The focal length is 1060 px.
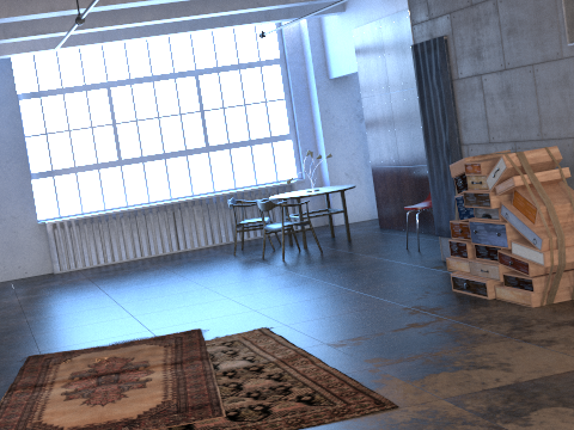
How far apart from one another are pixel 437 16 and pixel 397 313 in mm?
3657

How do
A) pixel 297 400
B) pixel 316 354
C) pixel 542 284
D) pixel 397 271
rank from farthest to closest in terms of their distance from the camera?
1. pixel 397 271
2. pixel 542 284
3. pixel 316 354
4. pixel 297 400

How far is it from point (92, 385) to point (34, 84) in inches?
393

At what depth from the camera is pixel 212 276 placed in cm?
1396

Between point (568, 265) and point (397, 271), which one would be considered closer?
point (568, 265)

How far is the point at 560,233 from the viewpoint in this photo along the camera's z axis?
28.9ft

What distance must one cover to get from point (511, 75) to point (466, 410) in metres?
4.80

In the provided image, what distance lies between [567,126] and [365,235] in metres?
6.83

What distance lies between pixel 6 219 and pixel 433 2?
8.56 m

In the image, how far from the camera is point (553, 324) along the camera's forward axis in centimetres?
828

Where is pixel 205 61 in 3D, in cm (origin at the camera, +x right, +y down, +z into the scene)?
(-140, -262, 1804)

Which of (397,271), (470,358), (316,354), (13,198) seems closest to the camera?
(470,358)

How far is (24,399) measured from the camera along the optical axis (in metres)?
8.04

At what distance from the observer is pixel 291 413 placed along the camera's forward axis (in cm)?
668

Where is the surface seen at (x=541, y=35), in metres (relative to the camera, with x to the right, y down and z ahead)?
(2.26, -1.61, 9.66)

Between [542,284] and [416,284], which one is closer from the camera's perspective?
[542,284]

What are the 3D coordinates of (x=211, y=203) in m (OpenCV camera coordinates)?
(-1.28, -0.19, 17.80)

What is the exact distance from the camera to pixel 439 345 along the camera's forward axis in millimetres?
8078

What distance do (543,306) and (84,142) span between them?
10.3 m

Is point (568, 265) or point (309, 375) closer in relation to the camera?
point (309, 375)

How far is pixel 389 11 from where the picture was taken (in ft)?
50.2

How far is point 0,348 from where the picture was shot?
10.7m

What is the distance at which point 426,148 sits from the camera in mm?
12242
